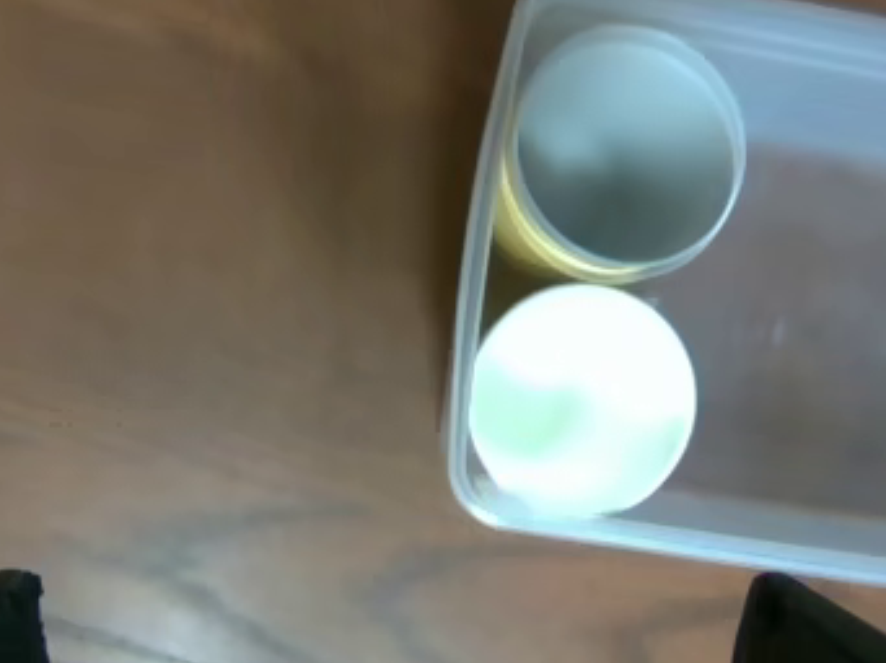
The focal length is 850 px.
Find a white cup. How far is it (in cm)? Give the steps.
Pixel: (584, 374)
Edge pixels: (582, 286), (582, 514)
Size in the image = 514 - 286 = 228 px
True size: about 7.4 cm
Distance from the camera = focal length * true size / size in the image = 850 * 7.4 / 228 = 27.6 cm
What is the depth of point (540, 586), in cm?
35.7
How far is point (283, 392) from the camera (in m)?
0.354
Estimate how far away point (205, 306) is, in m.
0.353
